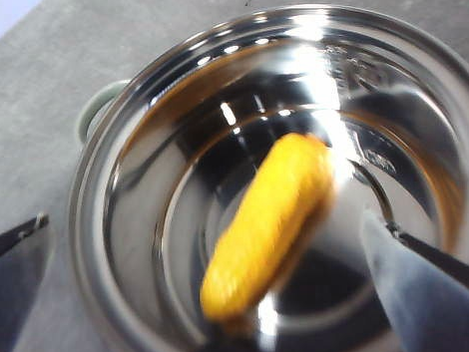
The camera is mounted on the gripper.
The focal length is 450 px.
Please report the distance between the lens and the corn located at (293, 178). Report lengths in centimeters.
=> 28.3 centimeters.
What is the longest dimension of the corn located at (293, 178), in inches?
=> 5.2 inches.
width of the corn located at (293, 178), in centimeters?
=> 3.9 centimeters.
